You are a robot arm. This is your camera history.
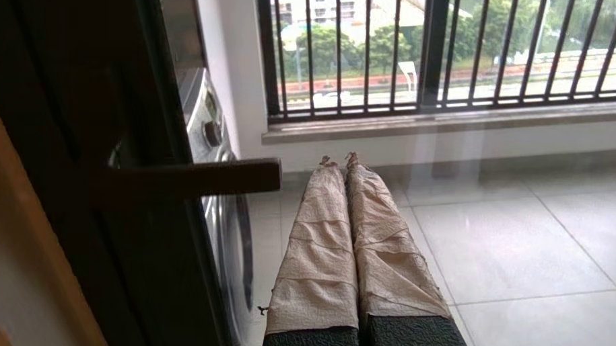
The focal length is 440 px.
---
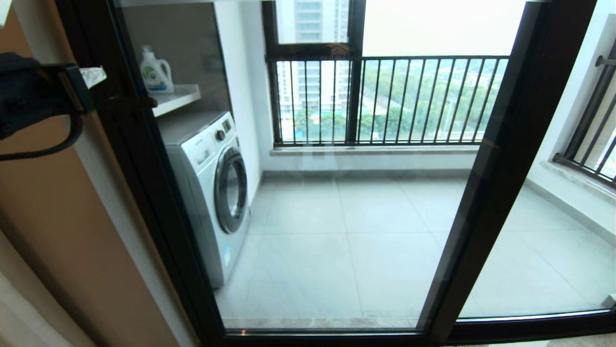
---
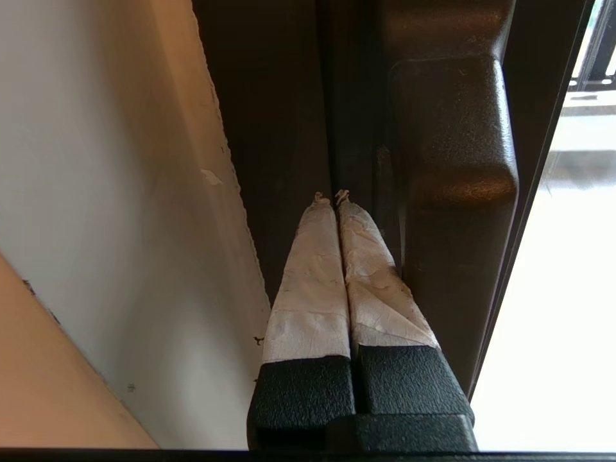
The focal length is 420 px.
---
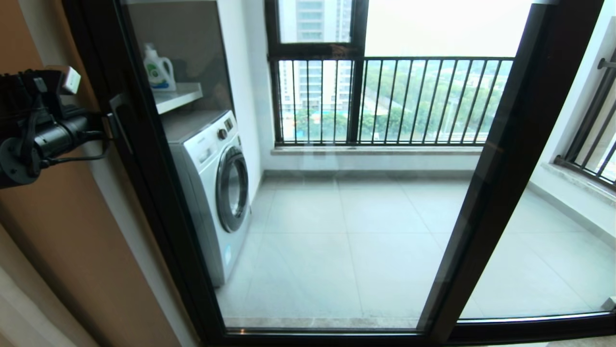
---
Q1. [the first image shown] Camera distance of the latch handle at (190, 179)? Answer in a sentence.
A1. The camera is separated from the latch handle at (190, 179) by 25 centimetres.

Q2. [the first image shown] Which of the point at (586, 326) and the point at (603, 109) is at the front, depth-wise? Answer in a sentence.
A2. From the camera's viewpoint, the closer of the point at (586, 326) and the point at (603, 109) is the point at (586, 326).

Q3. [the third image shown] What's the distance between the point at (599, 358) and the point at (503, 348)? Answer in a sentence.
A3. The direct distance between the point at (599, 358) and the point at (503, 348) works out to 24 centimetres.

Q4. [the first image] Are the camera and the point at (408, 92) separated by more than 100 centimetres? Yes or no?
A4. yes

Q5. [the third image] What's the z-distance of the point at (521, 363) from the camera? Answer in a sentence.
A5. Relative to the camera, the point at (521, 363) sits at a depth of 113 centimetres.

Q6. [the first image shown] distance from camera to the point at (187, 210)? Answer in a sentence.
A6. From the lens, the point at (187, 210) is about 30 centimetres away.

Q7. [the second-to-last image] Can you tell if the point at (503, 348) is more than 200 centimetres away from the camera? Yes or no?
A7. no

